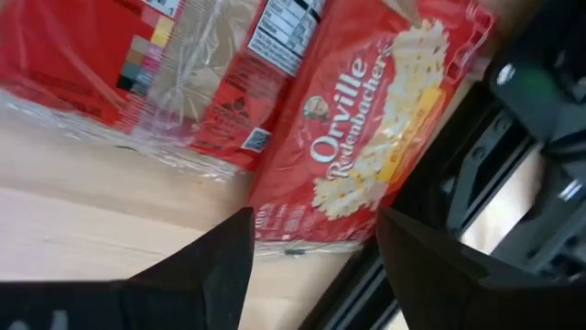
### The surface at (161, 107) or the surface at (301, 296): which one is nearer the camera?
surface at (161, 107)

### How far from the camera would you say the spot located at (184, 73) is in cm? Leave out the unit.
12

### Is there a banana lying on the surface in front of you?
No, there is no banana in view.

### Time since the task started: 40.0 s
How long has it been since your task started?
It has been 40.0 s since the task started.

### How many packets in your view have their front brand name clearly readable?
One packet has its front brand name clearly readable.

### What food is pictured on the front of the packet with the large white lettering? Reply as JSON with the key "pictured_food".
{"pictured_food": "popcorn"}

